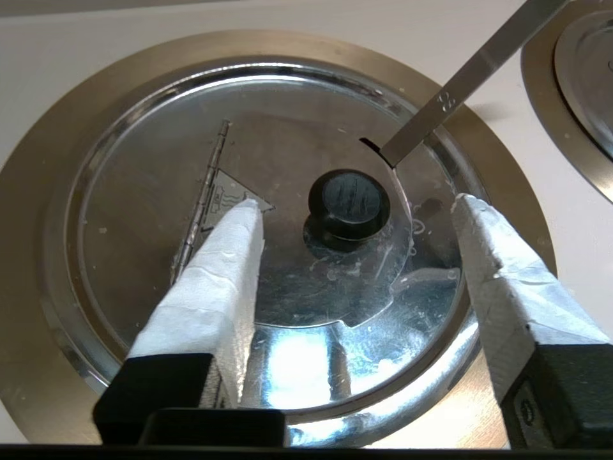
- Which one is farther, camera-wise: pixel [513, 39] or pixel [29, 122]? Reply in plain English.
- Probably pixel [29, 122].
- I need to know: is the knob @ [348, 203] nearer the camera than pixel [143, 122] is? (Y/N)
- Y
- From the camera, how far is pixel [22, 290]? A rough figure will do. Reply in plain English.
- Pixel [22, 290] sits about 192 millimetres away.
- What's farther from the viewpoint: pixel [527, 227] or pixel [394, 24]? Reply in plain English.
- Pixel [394, 24] sits farther back.
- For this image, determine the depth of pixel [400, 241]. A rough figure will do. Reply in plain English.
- Estimated at 230 millimetres.
